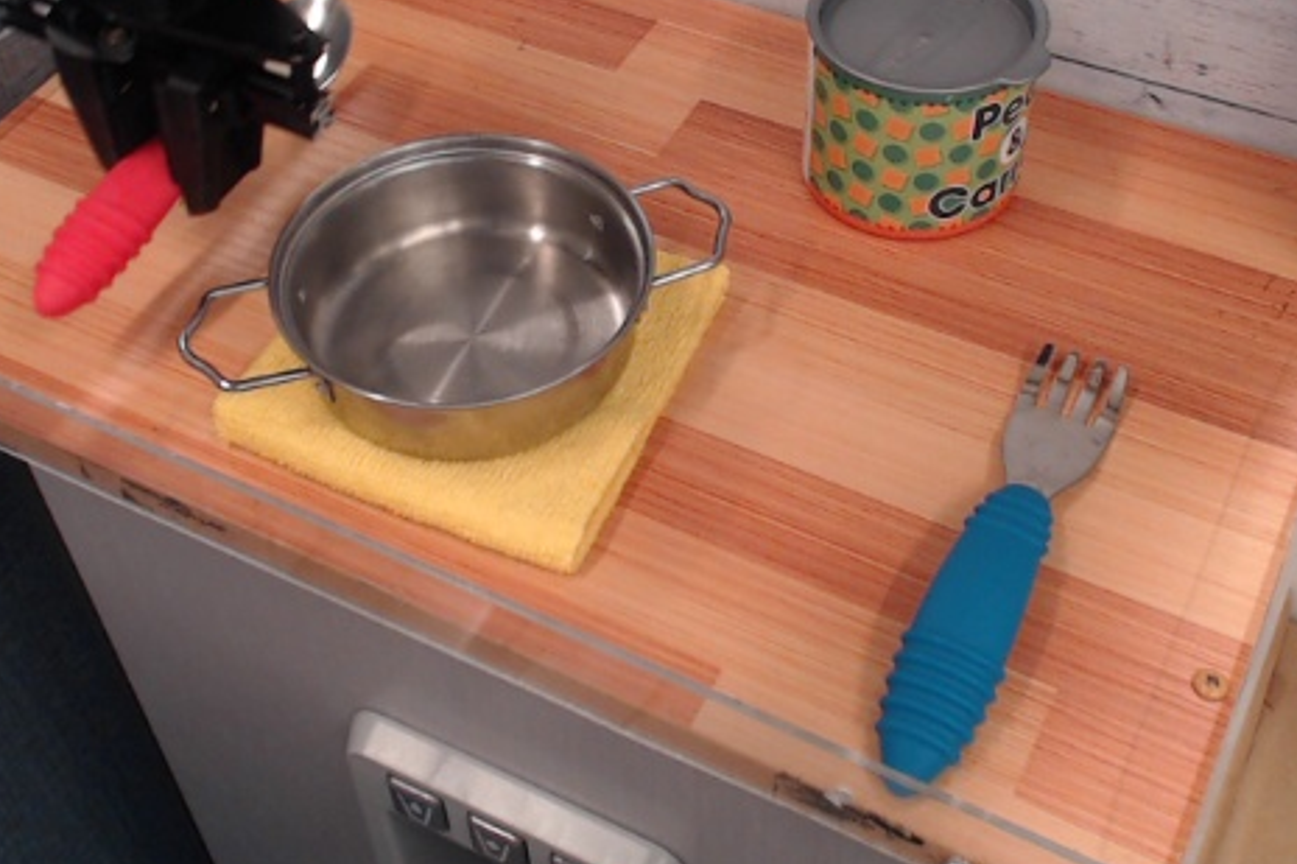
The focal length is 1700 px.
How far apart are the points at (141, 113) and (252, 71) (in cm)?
5.1
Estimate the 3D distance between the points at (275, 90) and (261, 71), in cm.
0.9
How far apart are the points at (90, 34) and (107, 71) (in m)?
0.011
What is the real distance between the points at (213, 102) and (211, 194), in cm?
3.5
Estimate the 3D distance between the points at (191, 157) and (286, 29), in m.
0.051
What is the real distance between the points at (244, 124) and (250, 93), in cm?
3.5
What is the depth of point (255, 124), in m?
0.472
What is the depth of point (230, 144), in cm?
47.0
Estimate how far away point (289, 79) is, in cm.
43.3
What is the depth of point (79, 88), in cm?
45.5
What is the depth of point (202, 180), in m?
0.460
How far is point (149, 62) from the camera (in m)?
0.450
